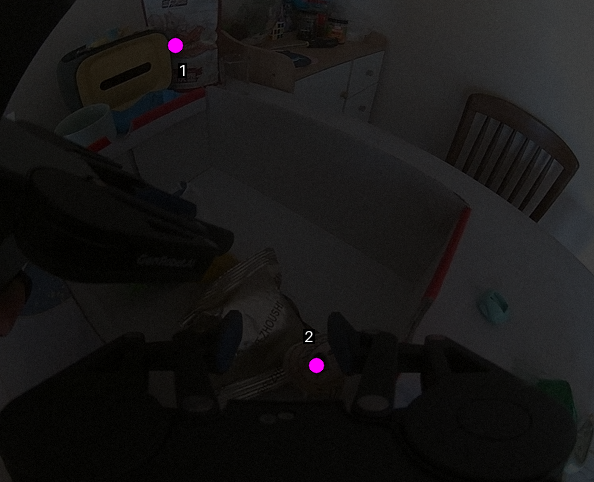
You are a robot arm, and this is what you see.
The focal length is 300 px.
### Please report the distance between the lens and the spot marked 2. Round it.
Around 18 centimetres.

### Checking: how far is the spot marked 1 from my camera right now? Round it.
Its depth is about 43 centimetres.

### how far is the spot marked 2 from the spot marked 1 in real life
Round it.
roughly 56 centimetres

